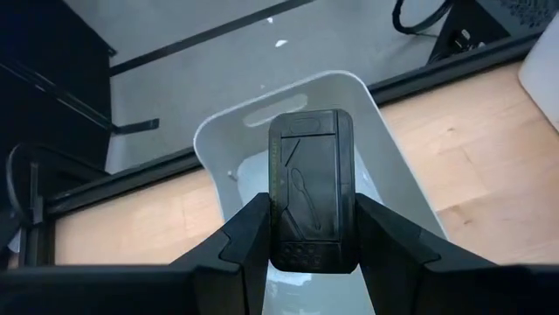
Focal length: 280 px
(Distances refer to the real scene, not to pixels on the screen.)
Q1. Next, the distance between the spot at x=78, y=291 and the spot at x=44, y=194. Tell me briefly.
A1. About 34.3 centimeters.

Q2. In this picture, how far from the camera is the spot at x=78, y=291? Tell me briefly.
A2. 3.5 centimeters.

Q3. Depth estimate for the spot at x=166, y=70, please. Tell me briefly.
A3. Approximately 148.0 centimeters.

